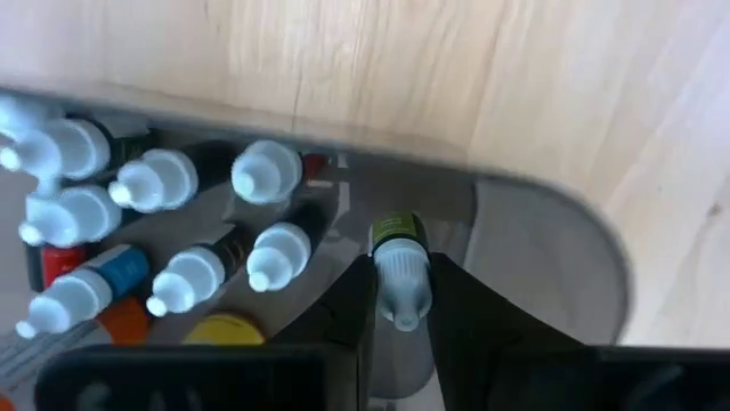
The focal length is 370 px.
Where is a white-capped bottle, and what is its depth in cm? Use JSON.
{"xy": [161, 180], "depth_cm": 10.8}
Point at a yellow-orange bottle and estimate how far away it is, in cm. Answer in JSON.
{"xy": [120, 325], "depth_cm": 15.1}
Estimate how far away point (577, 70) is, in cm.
12.9
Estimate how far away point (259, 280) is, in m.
0.111
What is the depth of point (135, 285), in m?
0.155
